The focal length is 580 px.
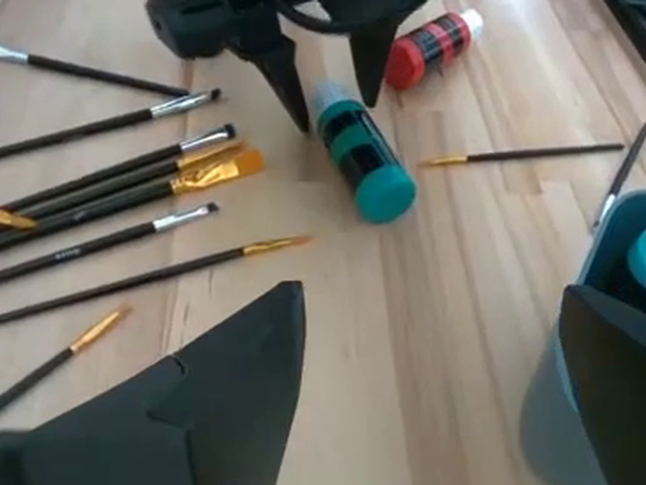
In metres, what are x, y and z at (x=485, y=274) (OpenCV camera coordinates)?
(0.094, 0.018, 0.322)

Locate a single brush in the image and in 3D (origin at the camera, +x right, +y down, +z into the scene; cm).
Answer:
(527, 153), at (14.3, -6.2, 38.7)

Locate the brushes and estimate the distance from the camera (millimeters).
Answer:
(94,192), 332 millimeters

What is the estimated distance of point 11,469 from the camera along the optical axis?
3.7cm

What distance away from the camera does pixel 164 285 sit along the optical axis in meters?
0.300

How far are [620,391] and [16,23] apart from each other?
0.459 m

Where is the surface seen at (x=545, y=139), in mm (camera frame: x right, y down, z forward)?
(163, -75, 404)

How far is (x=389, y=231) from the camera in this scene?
335mm

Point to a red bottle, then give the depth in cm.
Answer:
(430, 50), 41.0 cm

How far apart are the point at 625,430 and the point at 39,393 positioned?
249mm

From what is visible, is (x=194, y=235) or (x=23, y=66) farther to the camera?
(x=23, y=66)

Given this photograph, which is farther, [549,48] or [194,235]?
[549,48]

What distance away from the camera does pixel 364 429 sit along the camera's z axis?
261 mm

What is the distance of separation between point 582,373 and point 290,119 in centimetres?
31.9

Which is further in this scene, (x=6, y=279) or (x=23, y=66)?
(x=23, y=66)

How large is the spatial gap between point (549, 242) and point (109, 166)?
10.47 inches

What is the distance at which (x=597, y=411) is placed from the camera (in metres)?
0.086

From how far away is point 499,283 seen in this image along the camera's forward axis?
0.318 metres

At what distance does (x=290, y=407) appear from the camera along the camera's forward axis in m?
0.097

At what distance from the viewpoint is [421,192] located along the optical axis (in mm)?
358
